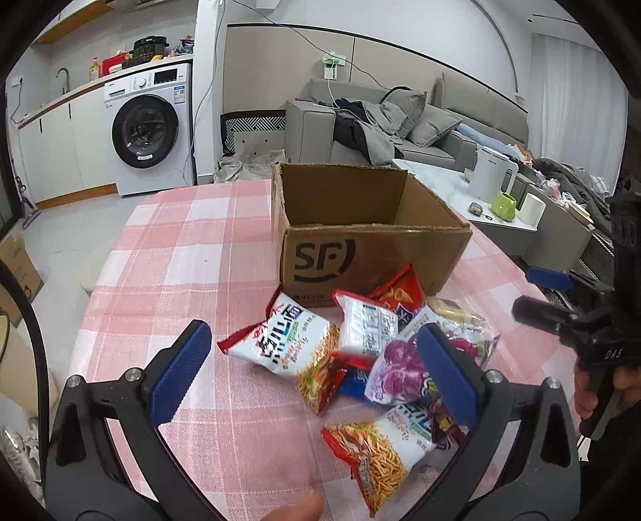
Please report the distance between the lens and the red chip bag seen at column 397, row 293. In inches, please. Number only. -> 9.0
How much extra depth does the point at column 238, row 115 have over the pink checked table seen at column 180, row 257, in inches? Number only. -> 58.0
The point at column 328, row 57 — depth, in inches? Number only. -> 62.1
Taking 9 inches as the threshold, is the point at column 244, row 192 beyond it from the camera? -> yes
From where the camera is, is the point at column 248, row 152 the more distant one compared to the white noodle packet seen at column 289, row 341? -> yes
